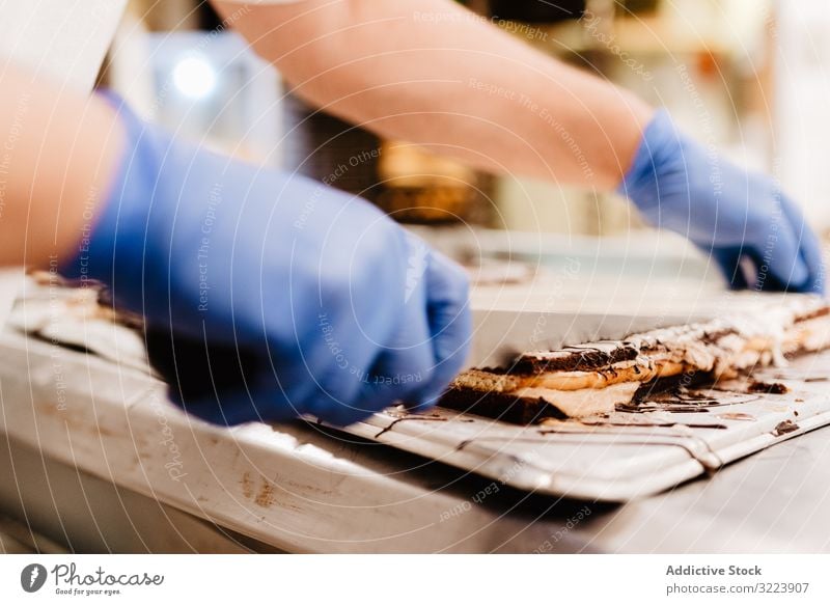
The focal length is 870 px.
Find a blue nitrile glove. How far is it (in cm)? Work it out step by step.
Pixel: (271, 287)
Edge pixels: (100, 213), (458, 368)
Size in pixels = sqrt((458 - 100)^2 + (368 - 213)^2) = 390 px
True size ≈ 15.0 cm
Distance from the camera = focal length * true size / size in pixels = 870 * 15.0 / 390 = 33.5 cm
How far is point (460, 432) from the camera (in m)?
0.32
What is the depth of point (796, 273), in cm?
40.5
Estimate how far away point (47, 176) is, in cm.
31.4
